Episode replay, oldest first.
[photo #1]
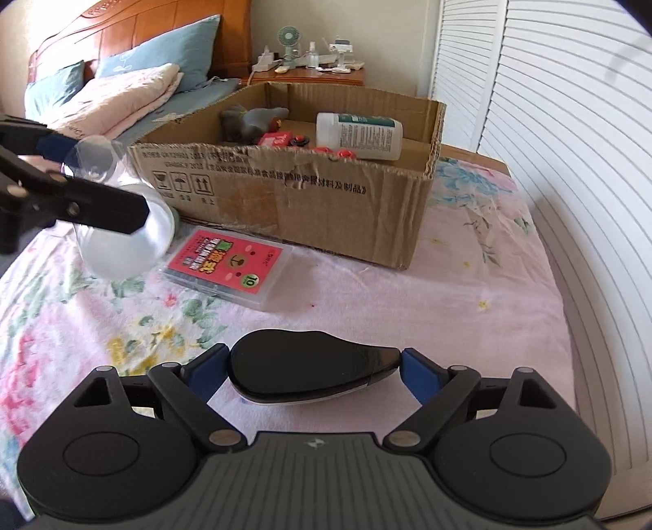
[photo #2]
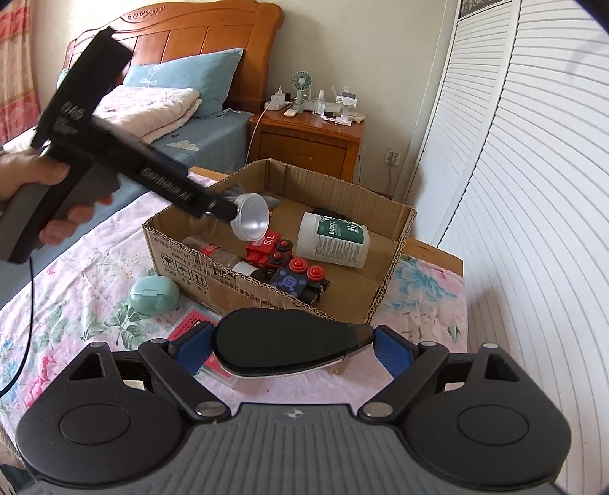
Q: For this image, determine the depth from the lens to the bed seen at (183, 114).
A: Its depth is about 98.3 centimetres.
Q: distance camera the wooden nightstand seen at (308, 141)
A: It's roughly 110.4 centimetres from the lens.
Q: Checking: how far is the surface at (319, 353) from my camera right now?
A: About 12.0 centimetres.
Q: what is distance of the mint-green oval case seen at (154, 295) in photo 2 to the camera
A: 27.9 centimetres or so.
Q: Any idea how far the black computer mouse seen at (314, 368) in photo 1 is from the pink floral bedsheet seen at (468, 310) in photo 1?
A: That's roughly 12.3 centimetres.
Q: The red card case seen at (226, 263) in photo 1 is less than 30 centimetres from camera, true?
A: yes
